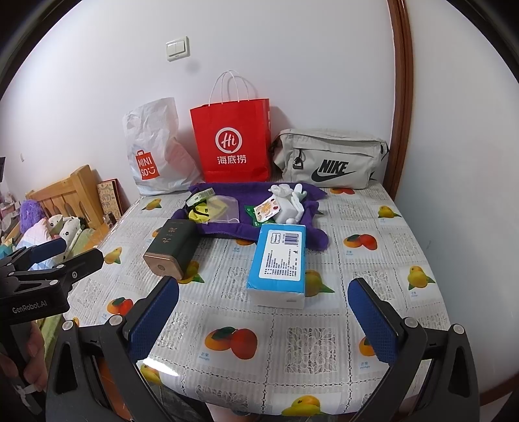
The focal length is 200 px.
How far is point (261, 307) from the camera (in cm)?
32.0
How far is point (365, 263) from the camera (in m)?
0.377
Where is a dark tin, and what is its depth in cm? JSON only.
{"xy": [170, 248], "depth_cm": 35.6}
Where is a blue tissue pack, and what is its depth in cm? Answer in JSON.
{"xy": [279, 263], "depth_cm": 32.1}
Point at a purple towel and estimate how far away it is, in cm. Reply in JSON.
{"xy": [319, 238], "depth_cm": 41.4}
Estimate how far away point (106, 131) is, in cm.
65.9
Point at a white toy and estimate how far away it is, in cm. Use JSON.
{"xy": [290, 203], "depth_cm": 48.3}
